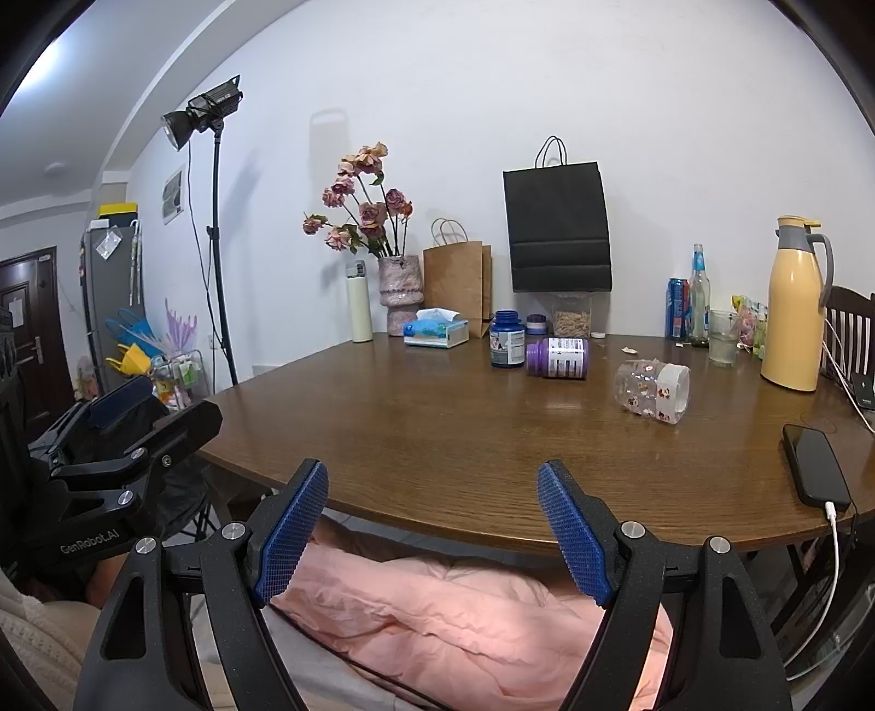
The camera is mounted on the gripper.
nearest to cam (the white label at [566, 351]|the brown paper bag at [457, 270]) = the white label
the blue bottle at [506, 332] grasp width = 6 cm
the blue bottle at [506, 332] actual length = 10 cm
